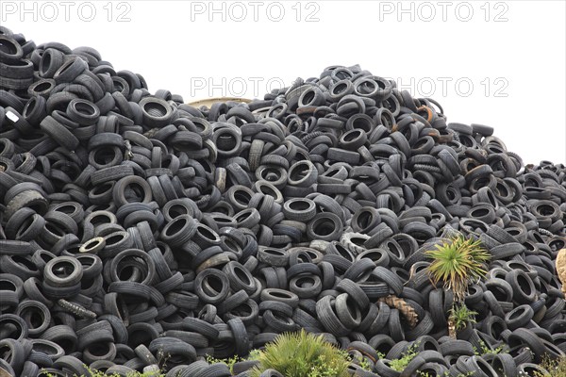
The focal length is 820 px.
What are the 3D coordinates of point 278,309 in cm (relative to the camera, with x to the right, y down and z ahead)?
(-8, 239, 1609)

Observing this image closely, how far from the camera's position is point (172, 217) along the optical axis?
17.5 meters

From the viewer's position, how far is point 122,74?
2081 centimetres

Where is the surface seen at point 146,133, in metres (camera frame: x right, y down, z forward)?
(-3.22, -1.31, 19.28)

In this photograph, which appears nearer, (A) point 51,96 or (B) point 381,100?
(A) point 51,96

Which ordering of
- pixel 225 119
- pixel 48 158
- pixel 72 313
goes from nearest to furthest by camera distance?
1. pixel 72 313
2. pixel 48 158
3. pixel 225 119

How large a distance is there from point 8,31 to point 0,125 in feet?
9.79

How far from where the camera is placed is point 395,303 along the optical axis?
1641cm

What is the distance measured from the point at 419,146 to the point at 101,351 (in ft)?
37.3

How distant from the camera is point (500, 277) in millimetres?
17828

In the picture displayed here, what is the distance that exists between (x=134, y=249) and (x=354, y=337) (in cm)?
464

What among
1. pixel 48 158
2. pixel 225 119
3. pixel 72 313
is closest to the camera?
pixel 72 313

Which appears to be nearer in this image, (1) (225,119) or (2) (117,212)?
(2) (117,212)

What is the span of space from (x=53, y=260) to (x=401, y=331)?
22.4ft

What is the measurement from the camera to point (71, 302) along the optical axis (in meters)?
14.8

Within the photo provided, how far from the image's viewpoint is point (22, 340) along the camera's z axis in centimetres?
1364

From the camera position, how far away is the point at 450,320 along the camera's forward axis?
53.2ft

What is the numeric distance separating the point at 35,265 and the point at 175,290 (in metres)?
2.72

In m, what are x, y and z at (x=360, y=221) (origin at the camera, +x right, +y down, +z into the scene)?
(1.84, 0.79, 19.31)

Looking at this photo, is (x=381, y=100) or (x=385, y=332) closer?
(x=385, y=332)

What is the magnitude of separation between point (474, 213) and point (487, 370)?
23.8 feet

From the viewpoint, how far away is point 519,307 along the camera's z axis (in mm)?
17203

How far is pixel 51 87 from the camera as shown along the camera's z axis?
18.5 m
